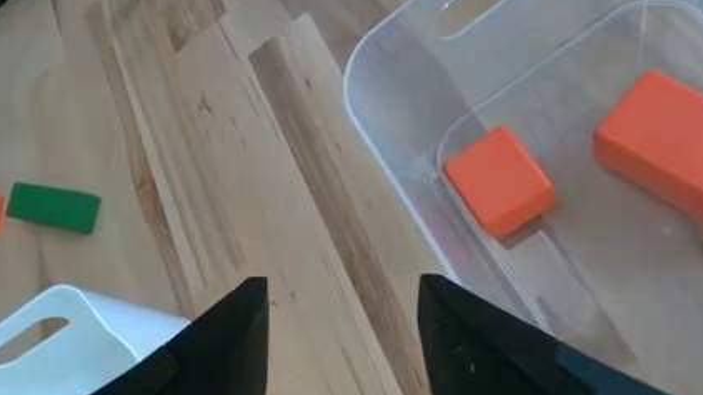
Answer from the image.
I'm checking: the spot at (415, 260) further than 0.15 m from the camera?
yes
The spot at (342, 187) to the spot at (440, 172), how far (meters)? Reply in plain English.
approx 0.050 m
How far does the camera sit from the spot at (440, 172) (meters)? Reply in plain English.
About 0.257 m from the camera.
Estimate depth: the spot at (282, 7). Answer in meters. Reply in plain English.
It's roughly 0.319 m from the lens.
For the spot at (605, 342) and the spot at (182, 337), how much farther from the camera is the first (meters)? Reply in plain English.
Around 0.141 m, I think.
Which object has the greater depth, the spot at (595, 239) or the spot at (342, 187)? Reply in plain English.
That would be the spot at (342, 187).
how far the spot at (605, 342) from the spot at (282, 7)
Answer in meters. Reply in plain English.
They're about 0.241 m apart.
